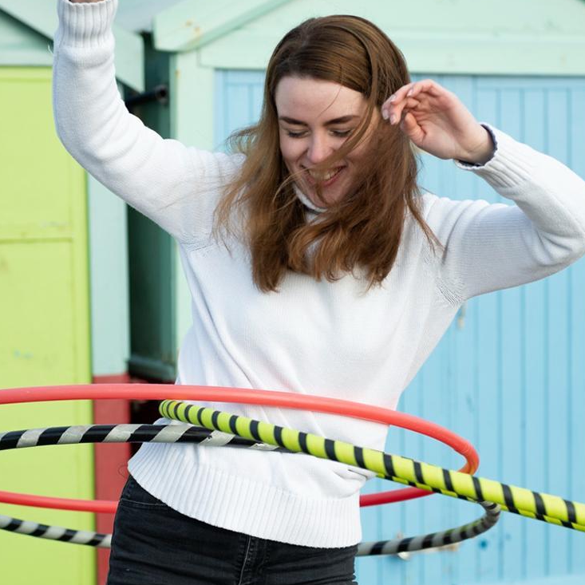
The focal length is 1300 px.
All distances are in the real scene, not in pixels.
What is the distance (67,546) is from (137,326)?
113 cm

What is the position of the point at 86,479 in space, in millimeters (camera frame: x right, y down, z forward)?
(-855, 775, 5364)

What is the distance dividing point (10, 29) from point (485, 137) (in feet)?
10.7

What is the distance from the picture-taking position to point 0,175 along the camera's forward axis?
5.16m

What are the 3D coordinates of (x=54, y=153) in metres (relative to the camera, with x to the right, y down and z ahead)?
(-0.95, -0.56, 5.23)

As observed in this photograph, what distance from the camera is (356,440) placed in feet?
8.40

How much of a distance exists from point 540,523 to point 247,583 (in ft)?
12.3

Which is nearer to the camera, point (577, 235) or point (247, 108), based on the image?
point (577, 235)

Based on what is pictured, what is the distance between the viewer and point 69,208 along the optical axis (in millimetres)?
5282

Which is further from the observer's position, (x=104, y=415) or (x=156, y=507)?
(x=104, y=415)

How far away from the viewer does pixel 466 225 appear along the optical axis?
8.31 feet

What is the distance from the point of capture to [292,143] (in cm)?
252

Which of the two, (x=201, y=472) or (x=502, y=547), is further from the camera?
(x=502, y=547)

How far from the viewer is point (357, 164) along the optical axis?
2.51 meters

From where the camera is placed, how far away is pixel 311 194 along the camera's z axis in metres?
2.55

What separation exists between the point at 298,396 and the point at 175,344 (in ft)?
10.1

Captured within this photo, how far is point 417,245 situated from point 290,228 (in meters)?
0.25

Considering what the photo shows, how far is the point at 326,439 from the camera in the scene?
236 cm

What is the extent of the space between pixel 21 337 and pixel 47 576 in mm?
1003

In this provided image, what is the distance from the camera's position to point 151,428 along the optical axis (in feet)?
8.38

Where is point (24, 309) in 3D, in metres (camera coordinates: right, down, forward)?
(-1.08, 0.07, 5.25)
